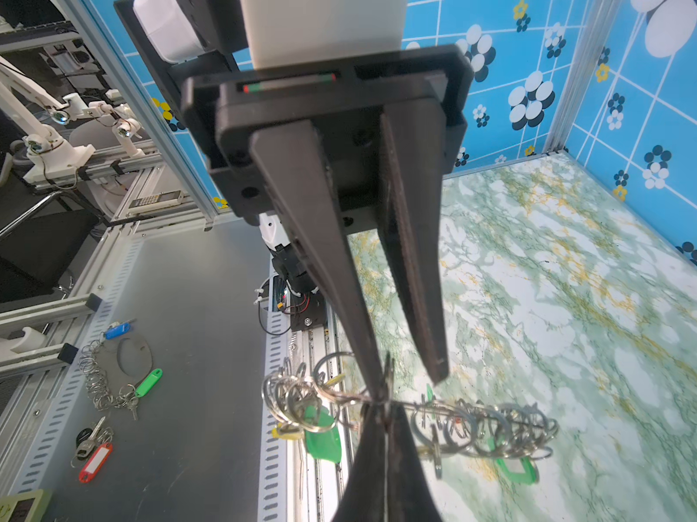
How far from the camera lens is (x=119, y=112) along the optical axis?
1.02 m

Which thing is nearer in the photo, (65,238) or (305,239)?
(305,239)

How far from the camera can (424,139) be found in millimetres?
96

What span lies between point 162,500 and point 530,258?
28.81 inches

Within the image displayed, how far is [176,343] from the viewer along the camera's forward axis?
61.3 centimetres

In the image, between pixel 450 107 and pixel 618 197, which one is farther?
pixel 618 197

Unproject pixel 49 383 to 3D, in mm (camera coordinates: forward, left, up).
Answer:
(614, 540, -209)

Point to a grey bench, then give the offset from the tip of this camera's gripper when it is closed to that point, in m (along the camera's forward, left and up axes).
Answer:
(193, 361), offset (0.486, 0.290, -0.125)

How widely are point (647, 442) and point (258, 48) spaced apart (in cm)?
60.2

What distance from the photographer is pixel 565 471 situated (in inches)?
14.56

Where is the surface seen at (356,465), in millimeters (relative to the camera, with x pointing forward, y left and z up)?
(69, -2, -44)

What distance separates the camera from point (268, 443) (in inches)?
18.56

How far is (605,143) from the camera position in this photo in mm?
666

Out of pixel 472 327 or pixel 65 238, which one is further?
pixel 65 238

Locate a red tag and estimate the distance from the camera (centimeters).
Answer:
(96, 465), 49.9 centimeters

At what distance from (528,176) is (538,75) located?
0.23m

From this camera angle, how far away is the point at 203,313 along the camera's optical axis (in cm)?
64.6

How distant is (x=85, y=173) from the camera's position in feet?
3.62

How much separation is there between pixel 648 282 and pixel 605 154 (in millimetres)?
355
